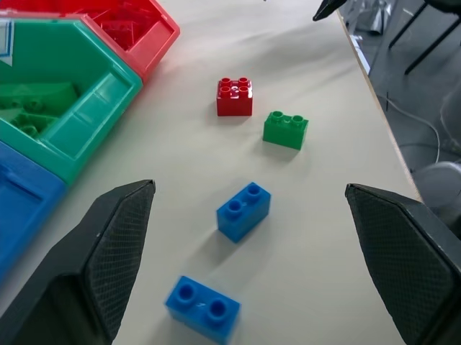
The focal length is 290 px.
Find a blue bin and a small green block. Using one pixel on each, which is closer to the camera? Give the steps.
Blue bin: pixel (31, 190), depth ~ 15.1 cm
Small green block: pixel (284, 129), depth ~ 21.9 cm
Comparison: 15.1 < 21.9
Closer to the camera: blue bin
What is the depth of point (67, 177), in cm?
17.1
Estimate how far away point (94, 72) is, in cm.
24.2
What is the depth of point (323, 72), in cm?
30.1
